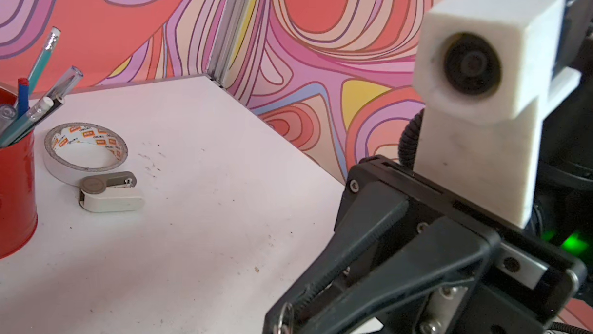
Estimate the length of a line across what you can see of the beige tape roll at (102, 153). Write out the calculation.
Actual size ≈ 9.5 cm
Edge pixels: (44, 164), (119, 136)
Size in pixels = sqrt((119 - 44)^2 + (164 - 136)^2) = 80 px
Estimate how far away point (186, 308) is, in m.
0.342
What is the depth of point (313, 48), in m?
0.683
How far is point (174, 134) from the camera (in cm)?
54.5
